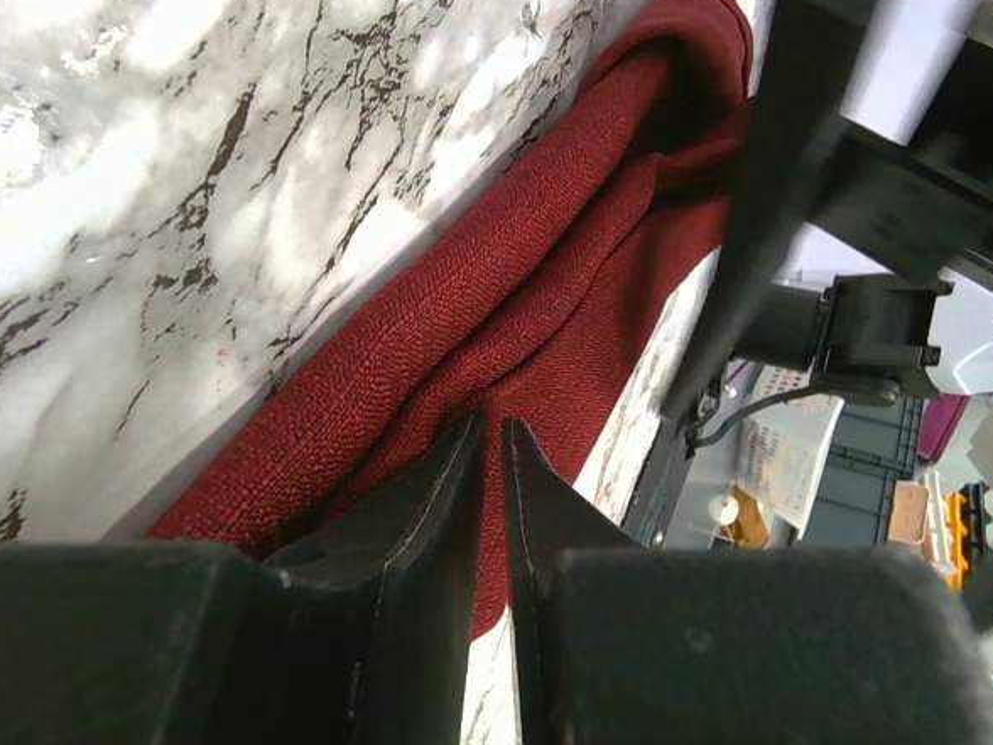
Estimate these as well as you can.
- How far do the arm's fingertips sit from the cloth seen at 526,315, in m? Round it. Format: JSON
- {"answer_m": 0.03}
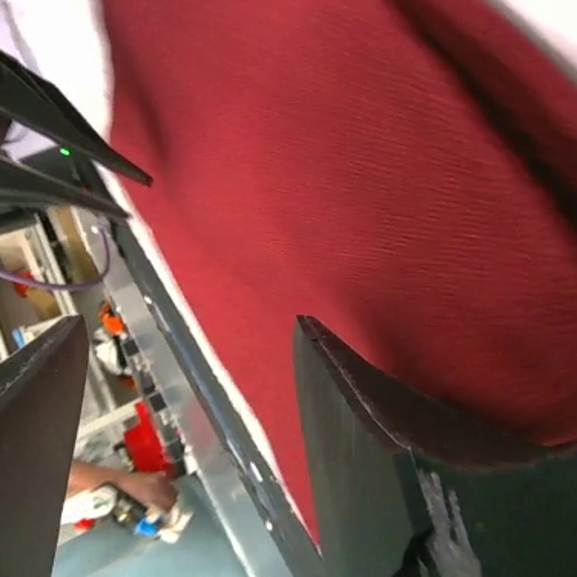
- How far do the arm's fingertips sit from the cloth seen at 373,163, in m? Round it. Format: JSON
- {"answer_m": 0.06}
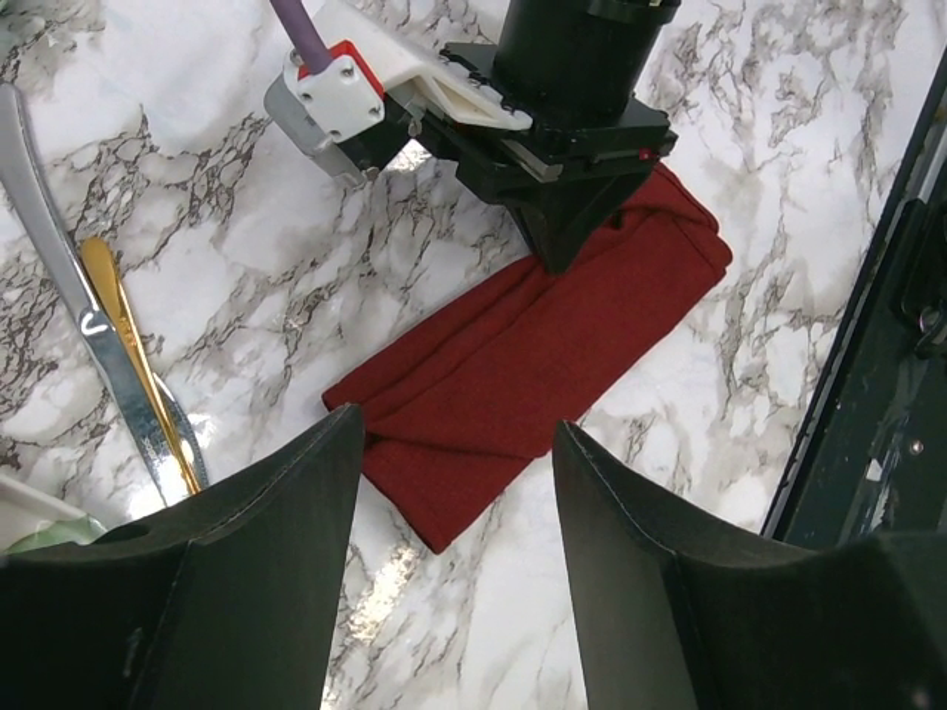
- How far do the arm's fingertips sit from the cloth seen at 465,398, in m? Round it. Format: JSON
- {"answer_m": 0.14}
